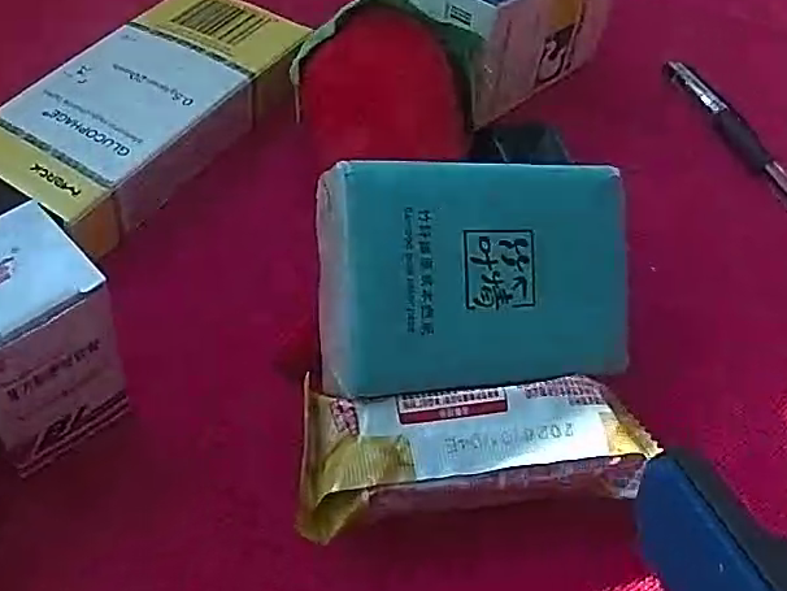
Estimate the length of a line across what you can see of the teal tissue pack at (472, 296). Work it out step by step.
Physical size ≈ 5.0 cm
Endpoints: (469, 162), (475, 387)
Size in pixels = √((475 - 469)² + (387 - 162)²) = 225 px
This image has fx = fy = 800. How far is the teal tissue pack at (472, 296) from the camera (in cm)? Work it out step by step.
Distance = focal length × physical size / size in pixels = 800 × 5.0 / 225 = 17.8 cm
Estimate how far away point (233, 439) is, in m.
0.186
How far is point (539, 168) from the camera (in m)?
0.181
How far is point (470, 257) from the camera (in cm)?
17.2
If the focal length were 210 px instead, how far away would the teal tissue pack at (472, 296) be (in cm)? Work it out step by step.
Distance = focal length × physical size / size in pixels = 210 × 5.0 / 225 = 4.7 cm
